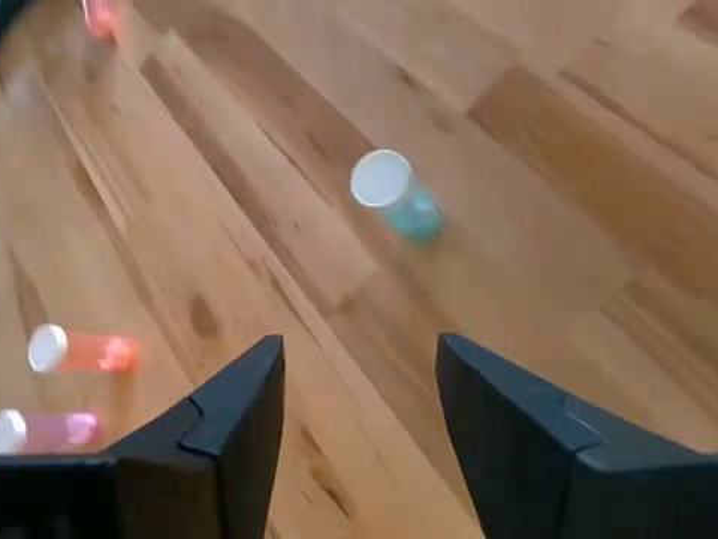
depth reading for the upright green bottle located at [395, 195]: 20.6 cm
depth reading for the point at [560, 172]: 24.5 cm
depth reading for the point at [308, 505]: 25.6 cm
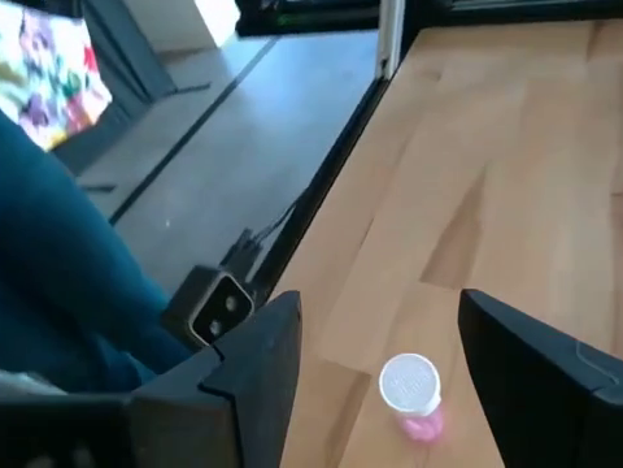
depth reading for the pink bottle located at [413, 393]: 17.3 cm
depth reading for the point at [417, 268]: 28.3 cm
depth reading for the point at [239, 359]: 7.0 cm
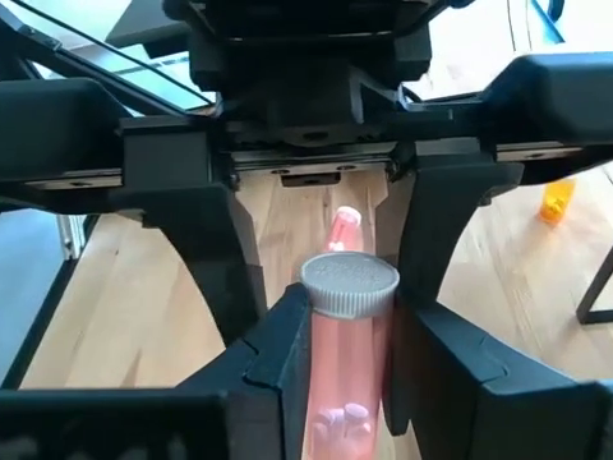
depth reading for the pink bottle located at [344, 364]: 10.1 cm
depth reading for the point at [227, 233]: 11.5 cm
depth reading for the point at [474, 125]: 11.9 cm
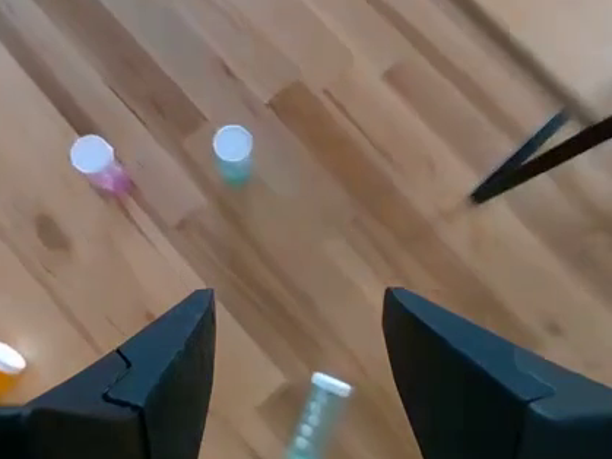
depth reading for the green bottle located at [314, 418]: 35.3 cm
depth reading for the point at [555, 455]: 5.7 cm
depth reading for the point at [311, 148]: 38.9 cm
